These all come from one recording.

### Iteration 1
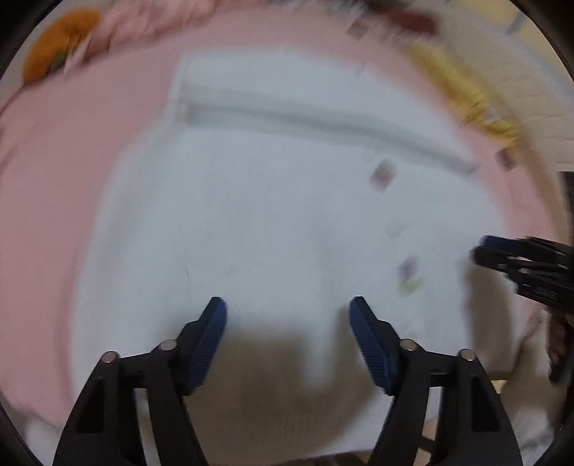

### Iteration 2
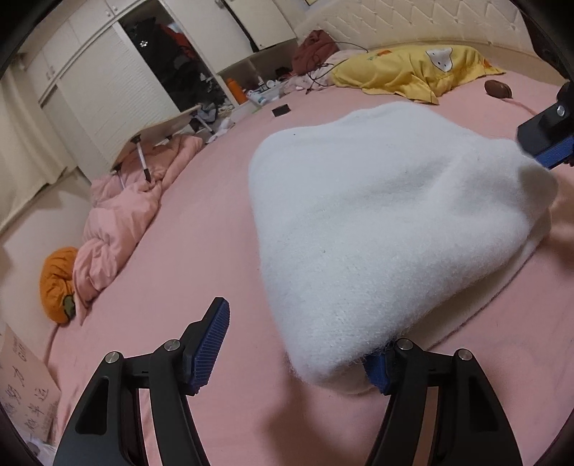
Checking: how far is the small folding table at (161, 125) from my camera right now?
87.5 cm
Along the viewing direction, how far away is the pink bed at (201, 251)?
30.8 cm
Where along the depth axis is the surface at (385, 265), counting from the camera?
7.8 cm
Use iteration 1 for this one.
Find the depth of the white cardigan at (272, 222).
14.7 cm
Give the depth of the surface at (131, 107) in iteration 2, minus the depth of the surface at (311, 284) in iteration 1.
87.6 cm
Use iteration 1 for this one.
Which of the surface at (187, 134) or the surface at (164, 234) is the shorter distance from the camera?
The surface at (164, 234)
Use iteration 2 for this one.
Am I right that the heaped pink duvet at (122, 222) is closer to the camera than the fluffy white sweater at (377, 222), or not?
No
